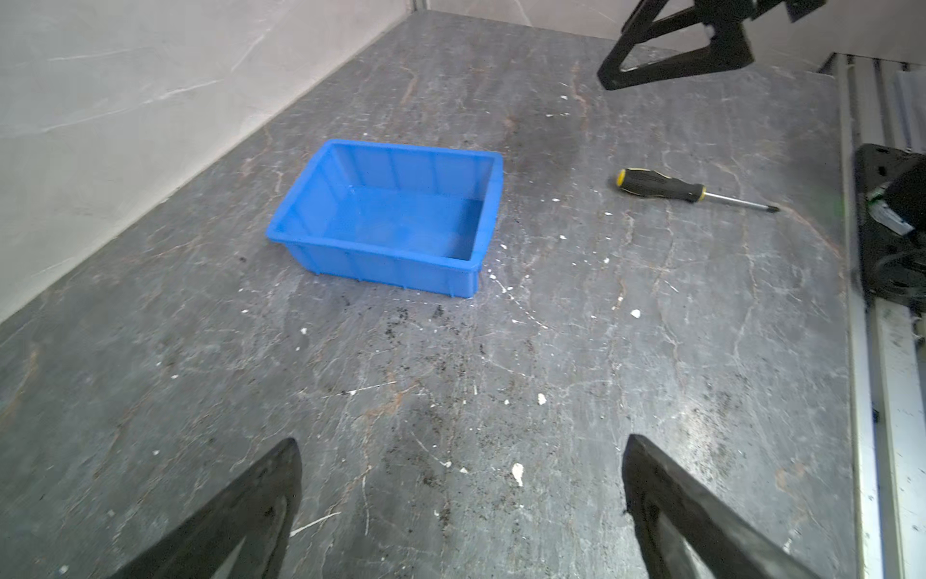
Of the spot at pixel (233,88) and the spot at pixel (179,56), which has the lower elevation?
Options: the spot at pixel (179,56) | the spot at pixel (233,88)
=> the spot at pixel (233,88)
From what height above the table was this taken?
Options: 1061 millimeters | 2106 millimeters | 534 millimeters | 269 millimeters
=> 269 millimeters
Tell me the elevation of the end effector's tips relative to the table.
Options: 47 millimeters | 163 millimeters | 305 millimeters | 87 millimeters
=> 163 millimeters
